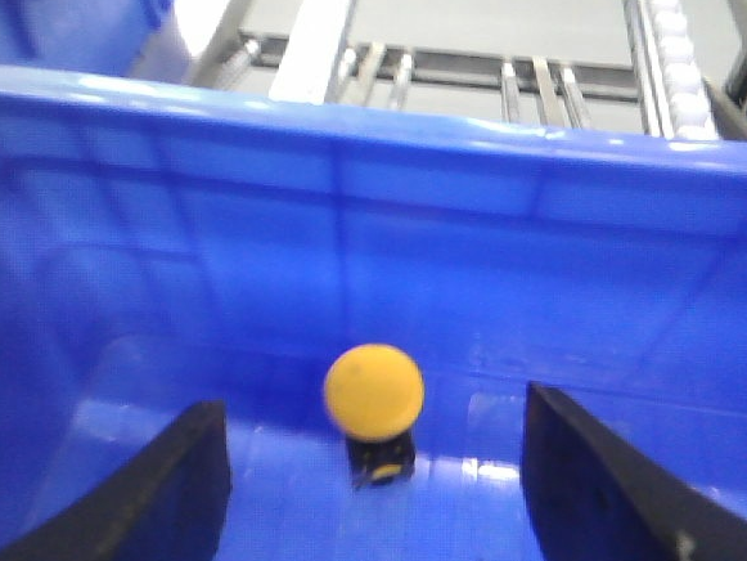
Which side of the photo is the blue crate @ (170, 246) not on, right or left? right
After a vertical flip of this frame, where would the blue crate @ (170, 246) appear: right or left? left
